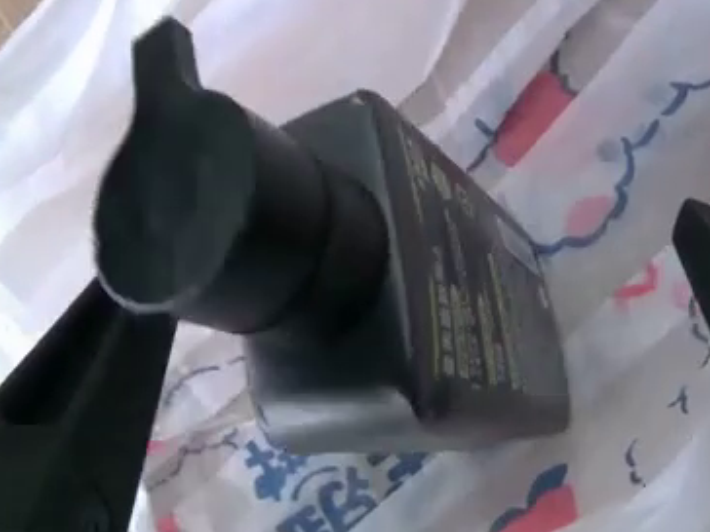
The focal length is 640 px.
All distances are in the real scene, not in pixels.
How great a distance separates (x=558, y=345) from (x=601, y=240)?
0.040m

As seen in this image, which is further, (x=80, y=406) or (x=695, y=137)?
(x=695, y=137)

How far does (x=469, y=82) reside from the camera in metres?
0.229

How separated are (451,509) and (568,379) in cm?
5.1

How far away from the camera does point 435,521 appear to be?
0.185m

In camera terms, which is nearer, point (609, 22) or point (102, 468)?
point (102, 468)

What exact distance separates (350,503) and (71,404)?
5.34 inches

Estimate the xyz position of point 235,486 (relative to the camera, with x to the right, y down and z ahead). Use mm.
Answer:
(-40, 75, 218)

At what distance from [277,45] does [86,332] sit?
0.144 metres

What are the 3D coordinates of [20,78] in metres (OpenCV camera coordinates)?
(-0.098, -0.055, 0.190)

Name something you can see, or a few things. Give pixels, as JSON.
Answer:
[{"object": "round black cap", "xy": [178, 203]}]

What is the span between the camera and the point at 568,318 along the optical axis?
7.78 inches

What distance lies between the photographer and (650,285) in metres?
0.186

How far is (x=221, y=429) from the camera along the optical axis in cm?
22.4

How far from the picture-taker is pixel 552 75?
0.720ft

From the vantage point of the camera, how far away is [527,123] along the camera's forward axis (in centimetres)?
22.2

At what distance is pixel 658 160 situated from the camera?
0.649 ft
